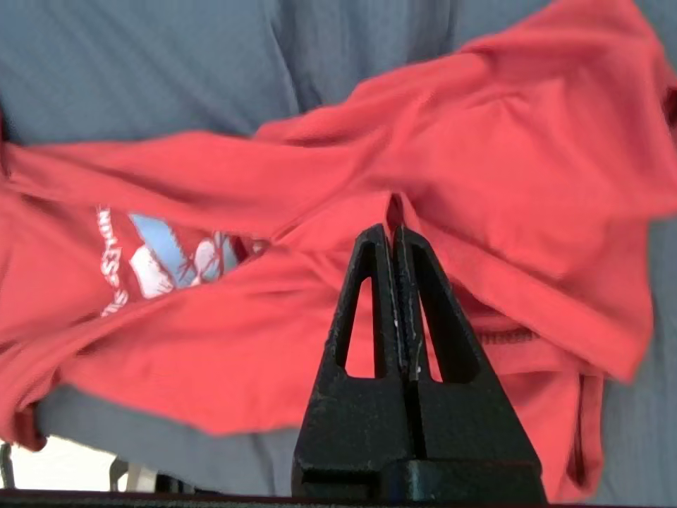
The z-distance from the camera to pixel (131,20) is 34 cm.
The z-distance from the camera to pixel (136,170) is 31 cm.
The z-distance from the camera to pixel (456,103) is 21 cm.
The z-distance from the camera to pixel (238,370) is 28 cm.
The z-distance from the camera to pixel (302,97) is 29 cm.
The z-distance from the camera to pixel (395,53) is 27 cm.
